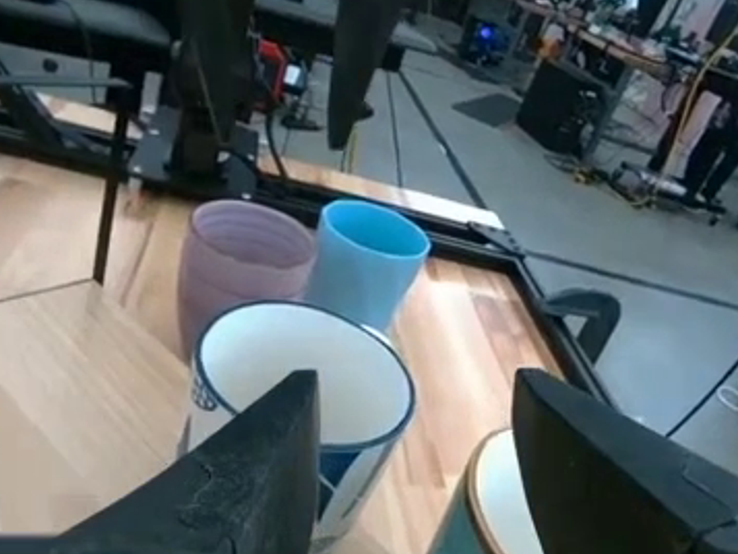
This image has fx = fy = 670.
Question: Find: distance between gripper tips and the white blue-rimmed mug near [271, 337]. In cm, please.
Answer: roughly 17.6 cm

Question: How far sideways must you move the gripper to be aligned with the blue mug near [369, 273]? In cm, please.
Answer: I'd say 0.5 cm left.

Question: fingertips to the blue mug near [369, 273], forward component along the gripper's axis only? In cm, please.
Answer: 37.9 cm ahead.

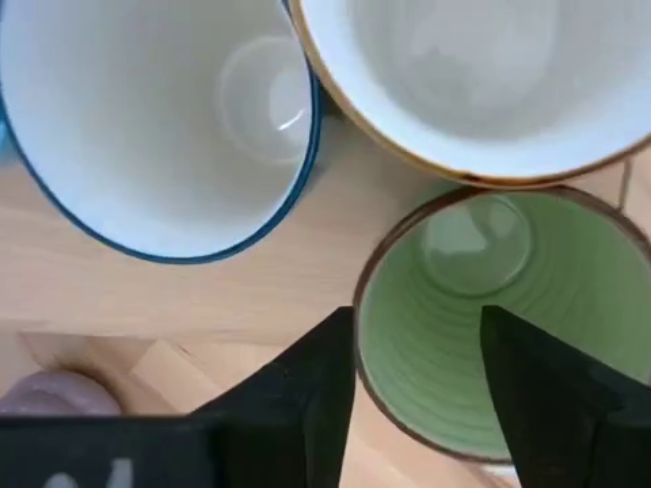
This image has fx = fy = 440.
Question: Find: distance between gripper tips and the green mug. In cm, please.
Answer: roughly 11.2 cm

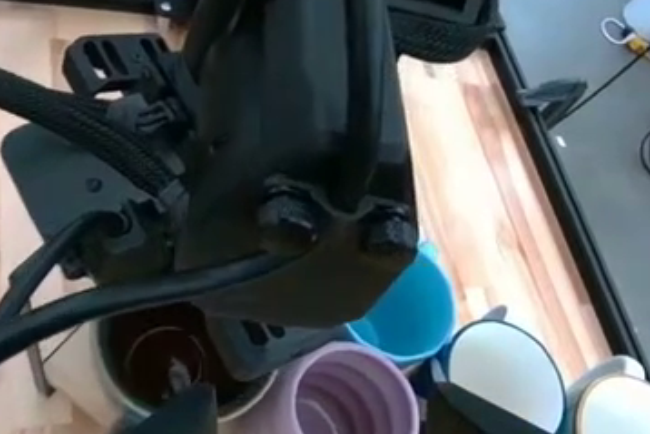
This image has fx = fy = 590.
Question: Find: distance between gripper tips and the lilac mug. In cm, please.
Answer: roughly 29.7 cm

